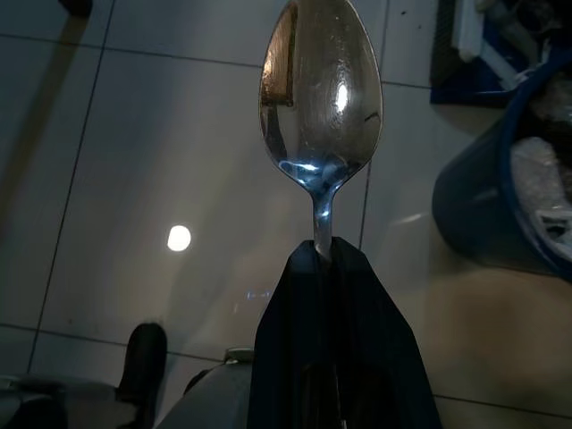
How far do you reckon point 113,359 is from point 318,88?
A. 66.9 cm
B. 101.5 cm
C. 154.0 cm
D. 233.8 cm
A.
Which is at less depth: the spoon at 319,88 or point 113,359?
A. point 113,359
B. the spoon at 319,88
B.
distance from point 134,318 to the spoon at 319,88?
A. 63.3 cm
B. 109.0 cm
C. 187.7 cm
A.
Point 119,353 or point 370,102, farther from camera?
A. point 370,102
B. point 119,353
B.
